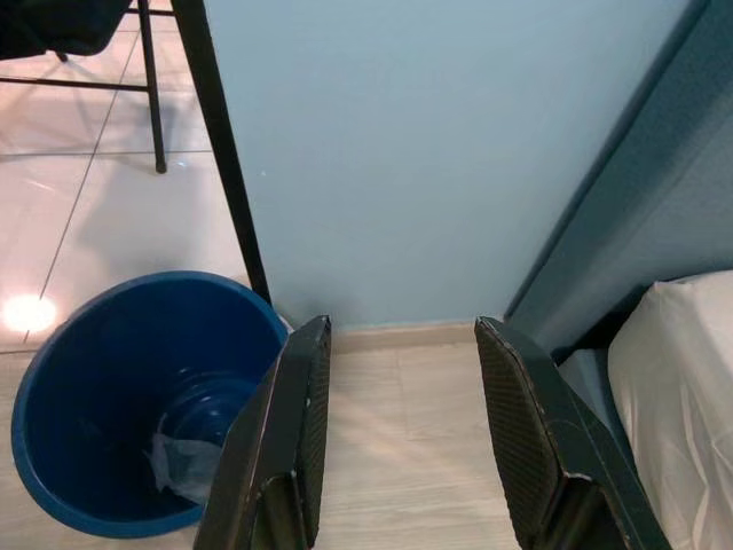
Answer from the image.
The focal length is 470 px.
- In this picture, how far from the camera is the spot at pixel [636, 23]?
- about 410 millimeters
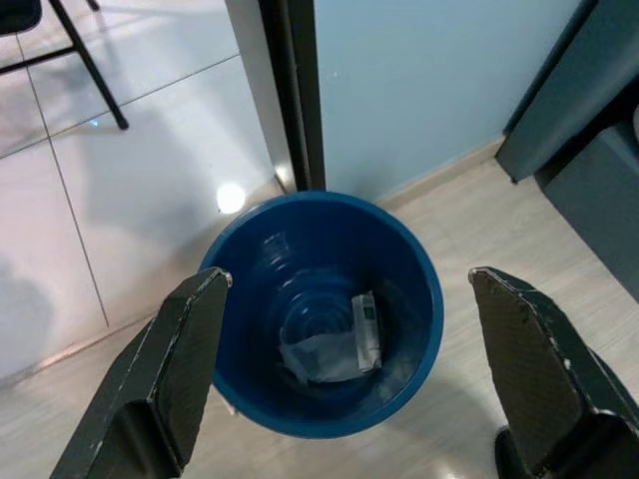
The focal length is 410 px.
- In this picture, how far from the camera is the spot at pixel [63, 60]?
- about 1051 millimeters
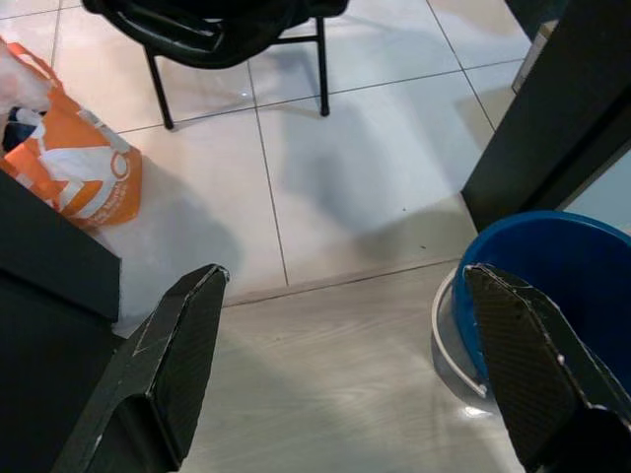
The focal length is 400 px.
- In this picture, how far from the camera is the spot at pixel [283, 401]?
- about 761 millimeters
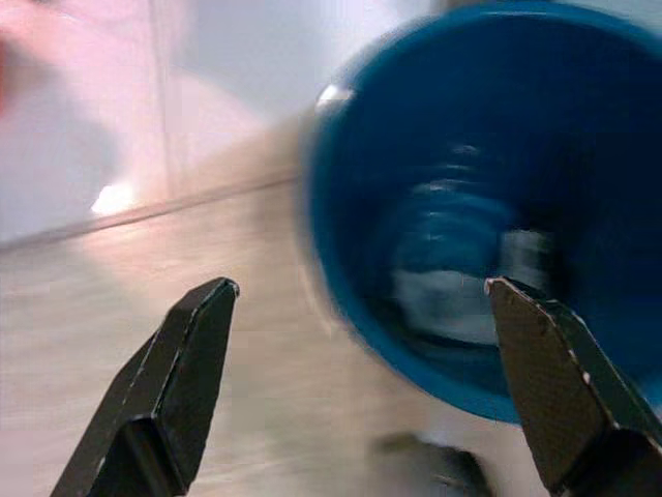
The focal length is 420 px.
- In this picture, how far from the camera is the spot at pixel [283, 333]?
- about 573 millimeters
